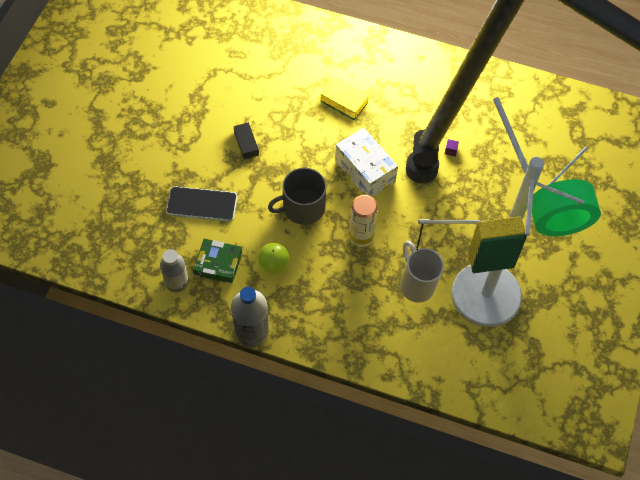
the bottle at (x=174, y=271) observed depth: 1.98 m.
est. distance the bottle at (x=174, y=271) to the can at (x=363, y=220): 0.39 m.
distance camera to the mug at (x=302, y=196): 2.16 m.
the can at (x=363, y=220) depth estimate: 2.00 m.
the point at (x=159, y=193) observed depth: 2.16 m.
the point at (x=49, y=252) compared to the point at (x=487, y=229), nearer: The point at (x=487, y=229).
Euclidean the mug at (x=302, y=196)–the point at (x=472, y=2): 1.64 m.
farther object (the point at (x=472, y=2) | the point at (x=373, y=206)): The point at (x=472, y=2).
